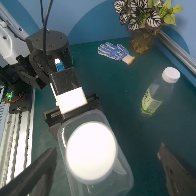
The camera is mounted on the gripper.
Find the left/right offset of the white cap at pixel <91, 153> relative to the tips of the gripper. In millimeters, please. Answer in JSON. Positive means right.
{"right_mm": -16}
